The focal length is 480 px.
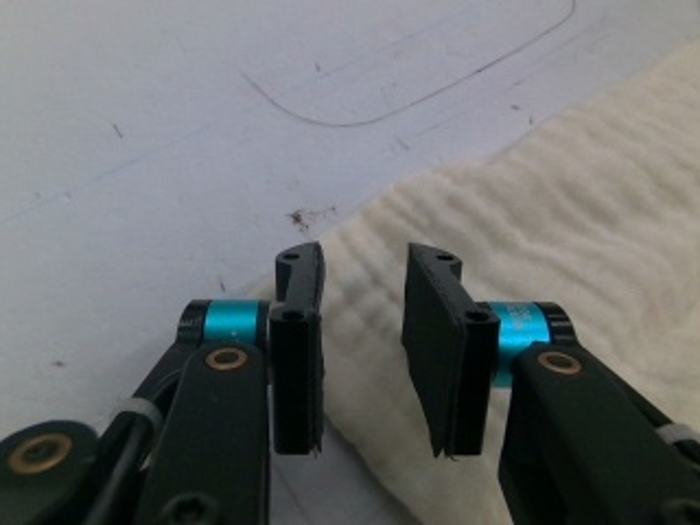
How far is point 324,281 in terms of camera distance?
0.101 metres

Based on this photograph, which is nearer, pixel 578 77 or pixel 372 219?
pixel 372 219

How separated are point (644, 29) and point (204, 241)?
202mm

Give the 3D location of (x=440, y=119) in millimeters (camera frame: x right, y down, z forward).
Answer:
(29, -46, 154)

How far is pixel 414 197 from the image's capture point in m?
0.124

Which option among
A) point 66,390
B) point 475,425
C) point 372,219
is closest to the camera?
point 475,425

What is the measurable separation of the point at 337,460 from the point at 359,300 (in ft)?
0.112

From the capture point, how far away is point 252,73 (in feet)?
0.494

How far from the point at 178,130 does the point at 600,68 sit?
156mm

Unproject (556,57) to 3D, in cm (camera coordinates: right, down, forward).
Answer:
(7.7, -7.7, 18.3)

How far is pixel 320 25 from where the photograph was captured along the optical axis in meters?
0.168

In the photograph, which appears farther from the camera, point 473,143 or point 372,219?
point 473,143

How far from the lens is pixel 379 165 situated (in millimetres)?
141

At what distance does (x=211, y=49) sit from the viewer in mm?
153

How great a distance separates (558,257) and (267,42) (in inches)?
4.52

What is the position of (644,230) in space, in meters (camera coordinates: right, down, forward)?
(0.084, -0.009, 0.141)

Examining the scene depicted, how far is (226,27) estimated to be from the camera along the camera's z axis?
15.9 centimetres

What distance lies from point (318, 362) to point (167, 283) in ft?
0.182

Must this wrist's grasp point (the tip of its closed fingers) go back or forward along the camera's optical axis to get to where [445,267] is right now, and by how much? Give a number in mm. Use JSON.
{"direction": "back", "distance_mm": 25}

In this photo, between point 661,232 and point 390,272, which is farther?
point 661,232

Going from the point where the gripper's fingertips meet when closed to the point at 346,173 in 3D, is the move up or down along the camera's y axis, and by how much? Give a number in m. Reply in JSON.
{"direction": "up", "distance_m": 0.032}

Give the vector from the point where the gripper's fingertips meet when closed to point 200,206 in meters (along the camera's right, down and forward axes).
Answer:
(-0.042, -0.021, 0.011)

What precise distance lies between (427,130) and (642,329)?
0.265ft

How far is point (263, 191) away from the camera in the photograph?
5.09 inches

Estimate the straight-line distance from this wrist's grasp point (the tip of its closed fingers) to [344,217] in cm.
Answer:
2.5

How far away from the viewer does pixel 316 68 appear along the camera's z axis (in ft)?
0.514

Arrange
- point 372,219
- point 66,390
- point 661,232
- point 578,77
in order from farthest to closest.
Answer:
point 578,77, point 661,232, point 372,219, point 66,390
